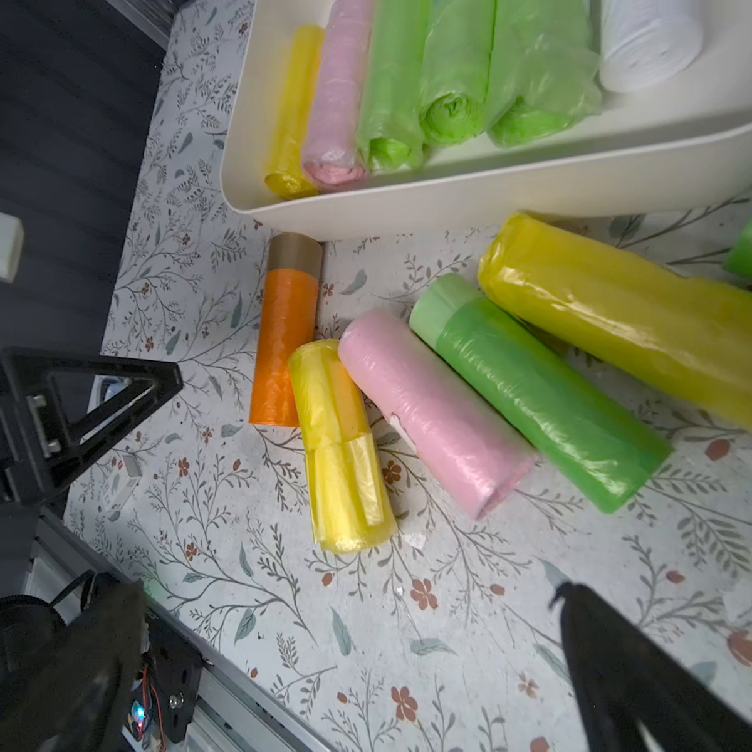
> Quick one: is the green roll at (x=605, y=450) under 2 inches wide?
yes
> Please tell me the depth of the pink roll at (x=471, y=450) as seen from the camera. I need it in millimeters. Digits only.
221
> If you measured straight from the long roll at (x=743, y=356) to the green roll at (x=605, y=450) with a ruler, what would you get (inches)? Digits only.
2.4
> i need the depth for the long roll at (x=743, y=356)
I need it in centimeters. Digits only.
16.9
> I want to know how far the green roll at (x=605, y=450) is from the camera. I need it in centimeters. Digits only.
19.2
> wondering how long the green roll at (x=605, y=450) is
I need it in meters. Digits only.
0.143
